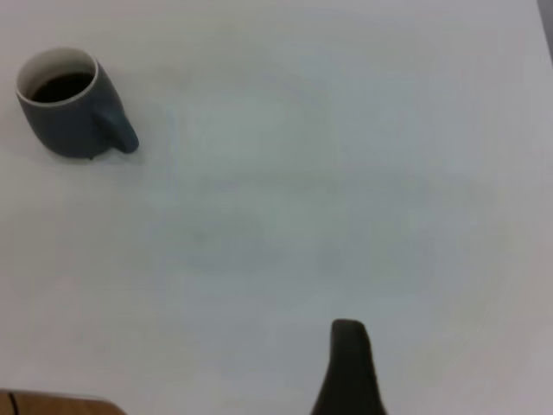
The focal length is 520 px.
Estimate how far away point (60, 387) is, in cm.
45.7
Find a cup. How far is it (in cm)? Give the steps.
Pixel: (73, 113)
Edge pixels: (31, 127), (115, 89)
Size in the image = sqrt((115 - 31)**2 + (127 - 89)**2) = 92 px
Actual size ~ 9.1 cm
Distance from the camera = focal length * actual size / size in the image = 520 * 9.1 / 92 = 51.4 cm
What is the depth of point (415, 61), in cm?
64.2
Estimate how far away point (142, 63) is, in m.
0.63
